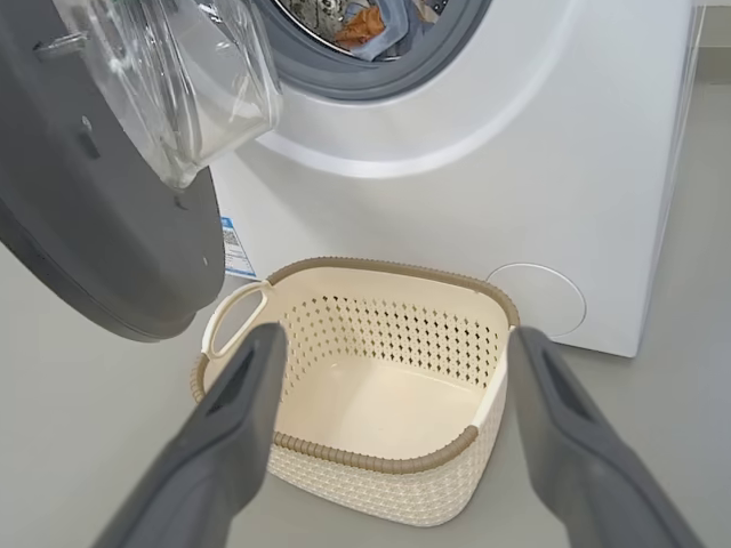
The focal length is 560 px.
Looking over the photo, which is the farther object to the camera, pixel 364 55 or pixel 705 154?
pixel 705 154

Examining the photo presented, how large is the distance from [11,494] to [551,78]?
2.195 ft

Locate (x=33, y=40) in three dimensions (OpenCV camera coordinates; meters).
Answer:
(-0.137, -0.096, 0.226)

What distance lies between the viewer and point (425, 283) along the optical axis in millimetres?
553

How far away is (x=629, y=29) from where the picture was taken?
1.176 ft

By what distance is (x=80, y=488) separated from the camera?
593 millimetres

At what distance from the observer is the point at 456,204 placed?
523mm

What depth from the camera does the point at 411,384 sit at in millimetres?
612

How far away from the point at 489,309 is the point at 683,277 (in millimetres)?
276

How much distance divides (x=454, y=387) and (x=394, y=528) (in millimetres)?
162

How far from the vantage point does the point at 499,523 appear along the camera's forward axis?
1.553 feet

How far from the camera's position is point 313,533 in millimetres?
504

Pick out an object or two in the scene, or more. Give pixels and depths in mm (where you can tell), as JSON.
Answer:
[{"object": "basket", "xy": [379, 450]}, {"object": "machine", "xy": [596, 126], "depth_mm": 411}]

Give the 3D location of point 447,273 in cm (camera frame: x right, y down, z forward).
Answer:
(7.9, -0.1, 54.0)

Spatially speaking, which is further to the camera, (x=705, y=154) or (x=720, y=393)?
(x=705, y=154)

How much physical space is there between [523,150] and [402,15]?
0.227m

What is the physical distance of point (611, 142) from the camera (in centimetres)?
41.3

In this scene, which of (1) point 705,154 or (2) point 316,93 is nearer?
(2) point 316,93
